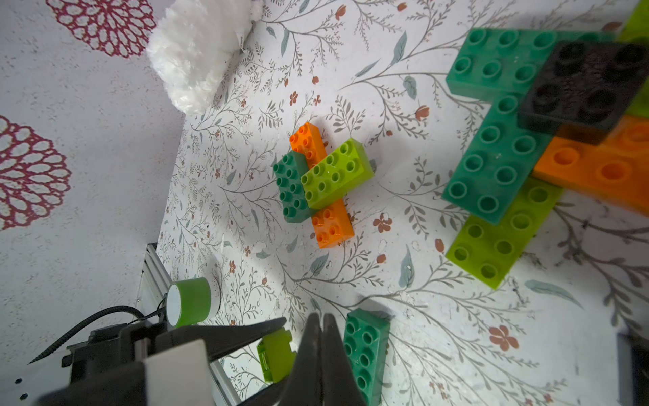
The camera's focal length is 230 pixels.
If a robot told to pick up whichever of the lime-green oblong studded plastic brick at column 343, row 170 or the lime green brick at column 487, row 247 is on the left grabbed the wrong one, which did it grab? the lime green brick
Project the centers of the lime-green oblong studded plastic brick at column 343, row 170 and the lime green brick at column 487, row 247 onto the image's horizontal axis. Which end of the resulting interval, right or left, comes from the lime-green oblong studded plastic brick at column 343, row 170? left
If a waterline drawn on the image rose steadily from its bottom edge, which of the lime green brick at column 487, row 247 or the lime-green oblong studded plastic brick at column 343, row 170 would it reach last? the lime-green oblong studded plastic brick
